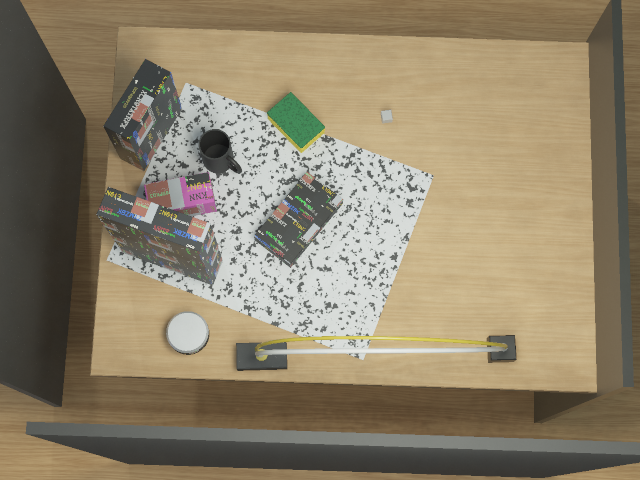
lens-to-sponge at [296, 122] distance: 8ft
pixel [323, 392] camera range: 10ft
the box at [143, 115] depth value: 7ft
